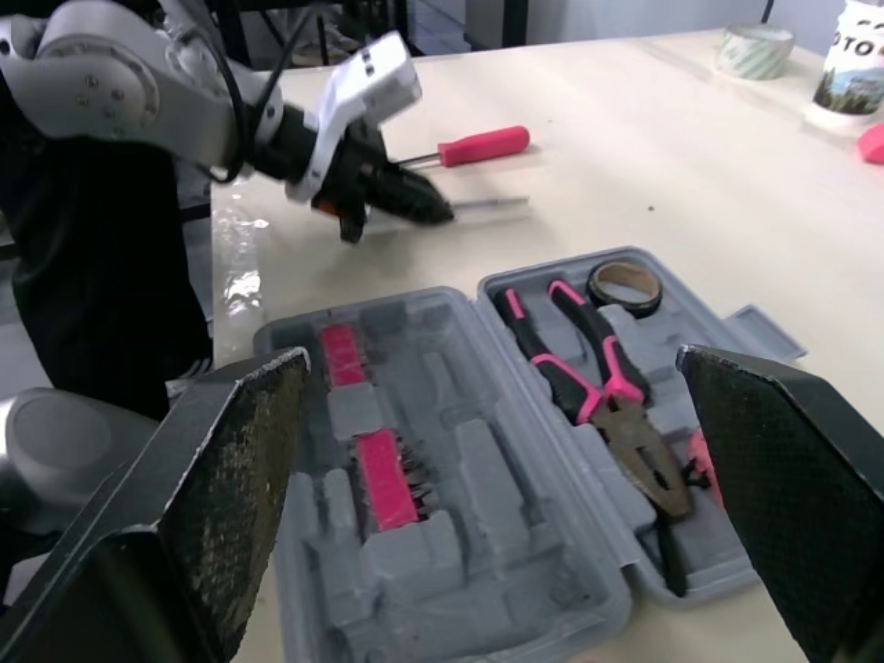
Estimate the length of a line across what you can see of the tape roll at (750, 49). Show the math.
Physical span ≈ 7.7 cm
Endpoints: (723, 43), (787, 59)
Span in pixels = √((787 − 723)² + (59 − 43)²) = 66 px
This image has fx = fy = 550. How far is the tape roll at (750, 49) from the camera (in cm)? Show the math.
Depth = focal length × physical span ÷ span in pixels = 550 × 7.7 ÷ 66 = 64.2 cm
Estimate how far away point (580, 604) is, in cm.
19.7
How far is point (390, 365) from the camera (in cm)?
28.7
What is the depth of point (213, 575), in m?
0.062
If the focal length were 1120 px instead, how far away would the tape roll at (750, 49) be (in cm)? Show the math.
Depth = focal length × physical span ÷ span in pixels = 1120 × 7.7 ÷ 66 = 130.7 cm
